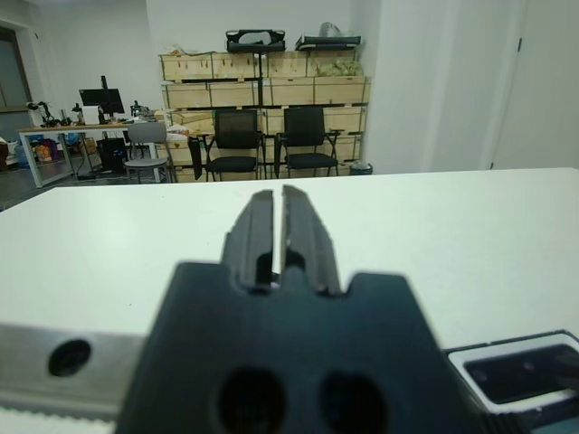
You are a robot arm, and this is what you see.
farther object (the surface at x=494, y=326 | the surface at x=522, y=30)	The surface at x=522, y=30
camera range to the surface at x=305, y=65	8.1 feet
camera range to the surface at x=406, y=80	7.4 feet
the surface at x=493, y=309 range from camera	0.8 feet
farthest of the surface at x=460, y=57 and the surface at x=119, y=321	The surface at x=460, y=57
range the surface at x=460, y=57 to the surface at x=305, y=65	4.1 feet
